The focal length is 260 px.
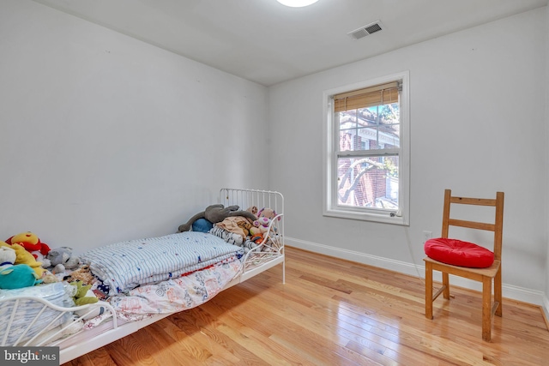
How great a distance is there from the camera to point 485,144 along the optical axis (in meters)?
2.21

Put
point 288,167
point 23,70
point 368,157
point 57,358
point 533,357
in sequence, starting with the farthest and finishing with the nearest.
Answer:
1. point 288,167
2. point 368,157
3. point 23,70
4. point 533,357
5. point 57,358

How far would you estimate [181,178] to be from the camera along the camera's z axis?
2.77 meters

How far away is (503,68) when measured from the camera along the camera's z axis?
2.12 metres

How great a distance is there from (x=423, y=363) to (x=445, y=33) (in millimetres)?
2636

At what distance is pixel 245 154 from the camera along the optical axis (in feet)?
11.4

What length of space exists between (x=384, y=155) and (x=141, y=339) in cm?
272

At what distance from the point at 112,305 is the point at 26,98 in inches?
63.4

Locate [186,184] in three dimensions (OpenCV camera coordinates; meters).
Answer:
(-0.96, 0.02, 2.81)

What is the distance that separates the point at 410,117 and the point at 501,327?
6.09 ft

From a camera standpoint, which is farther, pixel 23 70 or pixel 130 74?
pixel 130 74

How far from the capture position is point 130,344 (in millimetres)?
1636

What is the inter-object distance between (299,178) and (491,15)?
2360 mm

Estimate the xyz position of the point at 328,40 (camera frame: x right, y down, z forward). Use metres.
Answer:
(0.52, -1.36, 2.45)

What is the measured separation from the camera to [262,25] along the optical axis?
218 centimetres

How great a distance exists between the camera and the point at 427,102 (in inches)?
97.8

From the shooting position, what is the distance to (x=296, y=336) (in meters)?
1.71

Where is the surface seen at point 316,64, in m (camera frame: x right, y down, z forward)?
(0.49, -1.38, 3.01)

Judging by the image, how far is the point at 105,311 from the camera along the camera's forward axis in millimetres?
1376

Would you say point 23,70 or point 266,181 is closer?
point 23,70

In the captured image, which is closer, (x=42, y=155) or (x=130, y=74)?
(x=42, y=155)

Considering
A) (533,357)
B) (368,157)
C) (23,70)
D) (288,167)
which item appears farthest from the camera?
(288,167)

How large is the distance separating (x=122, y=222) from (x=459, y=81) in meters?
3.29
